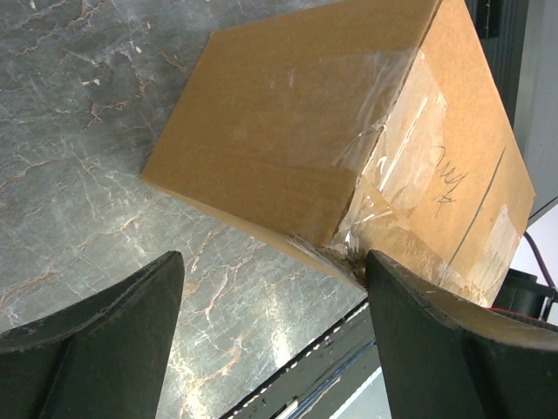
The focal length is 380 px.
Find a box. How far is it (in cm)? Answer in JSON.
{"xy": [336, 143], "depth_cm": 13.5}
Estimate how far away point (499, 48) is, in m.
0.392
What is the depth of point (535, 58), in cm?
38.0
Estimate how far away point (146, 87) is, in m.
0.228
